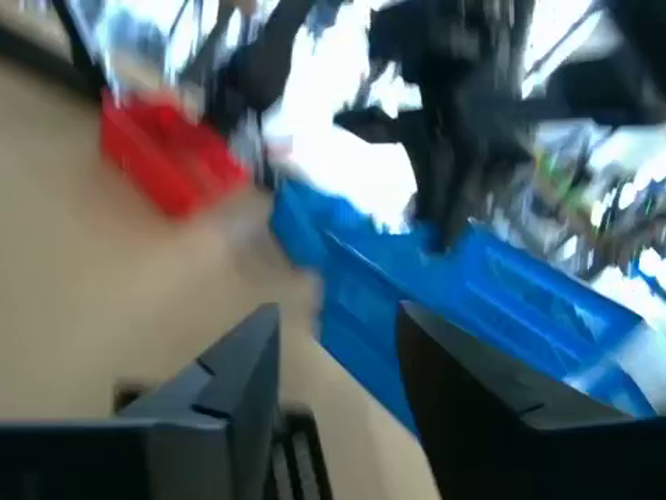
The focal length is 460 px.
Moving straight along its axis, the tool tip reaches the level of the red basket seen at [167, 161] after 357 mm.
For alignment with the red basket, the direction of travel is left.
